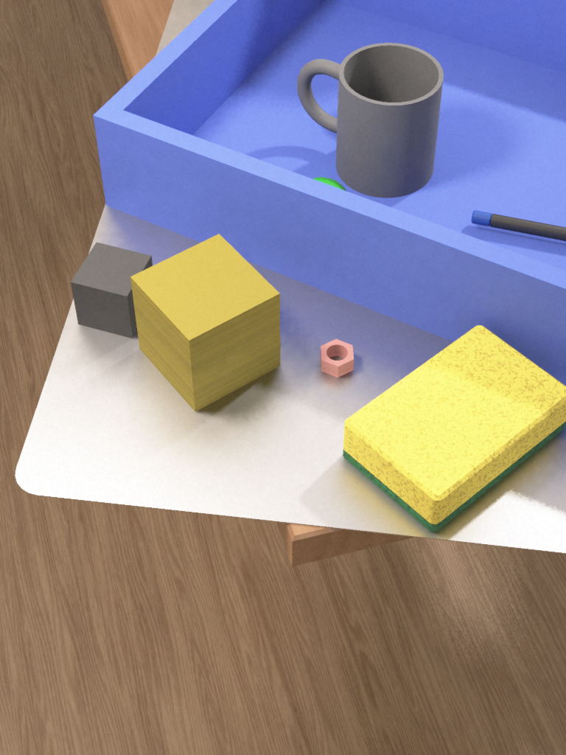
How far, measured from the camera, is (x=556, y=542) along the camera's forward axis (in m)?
0.691

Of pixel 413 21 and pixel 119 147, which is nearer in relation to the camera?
pixel 119 147

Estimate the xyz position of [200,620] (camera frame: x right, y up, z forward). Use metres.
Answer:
(-0.095, -0.277, 1.472)

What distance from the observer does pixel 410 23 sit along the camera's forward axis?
1.001 meters

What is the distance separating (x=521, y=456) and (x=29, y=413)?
3.478 ft

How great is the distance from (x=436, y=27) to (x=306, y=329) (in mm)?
327

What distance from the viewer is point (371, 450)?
27.44 inches

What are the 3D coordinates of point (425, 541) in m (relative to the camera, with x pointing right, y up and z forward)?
(0.171, -0.196, 1.541)

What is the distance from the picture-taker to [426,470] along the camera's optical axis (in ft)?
2.242

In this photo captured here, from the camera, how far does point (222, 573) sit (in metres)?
1.513

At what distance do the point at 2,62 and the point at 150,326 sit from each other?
61.70 inches

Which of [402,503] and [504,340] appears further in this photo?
[504,340]

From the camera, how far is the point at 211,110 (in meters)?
0.926

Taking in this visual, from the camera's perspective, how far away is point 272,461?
0.727m

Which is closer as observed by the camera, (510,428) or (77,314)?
(510,428)

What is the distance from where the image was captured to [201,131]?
0.917m

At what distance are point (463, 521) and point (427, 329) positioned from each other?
0.141 metres
